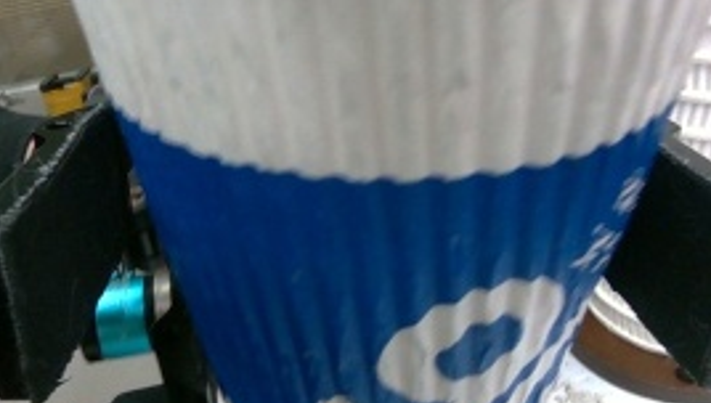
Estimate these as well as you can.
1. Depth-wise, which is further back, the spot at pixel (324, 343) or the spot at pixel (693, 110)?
spot at pixel (693, 110)
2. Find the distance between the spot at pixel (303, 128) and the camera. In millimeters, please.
51
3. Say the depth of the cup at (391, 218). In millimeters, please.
55
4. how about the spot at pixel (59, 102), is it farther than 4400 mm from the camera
No
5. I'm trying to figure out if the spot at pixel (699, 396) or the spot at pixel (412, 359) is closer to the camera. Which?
spot at pixel (412, 359)
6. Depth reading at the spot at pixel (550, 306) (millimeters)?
68
